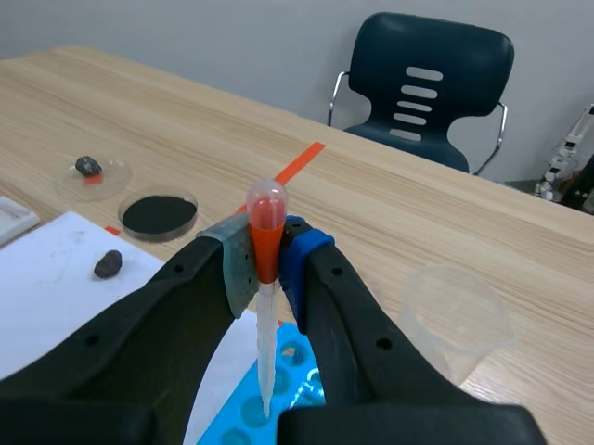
Seen from the camera, which is farther off, the spot at <386, 188> or the spot at <54, 247>?

the spot at <386, 188>

Compared with the spot at <164, 210>, is the spot at <171, 313> farther from the camera?

no

How much is the distance from the spot at <187, 196> to the spot at <54, 247> in cm?

15.5 centimeters

Distance from camera to the spot at <187, 196>: does it exceed 20 centimeters?

yes

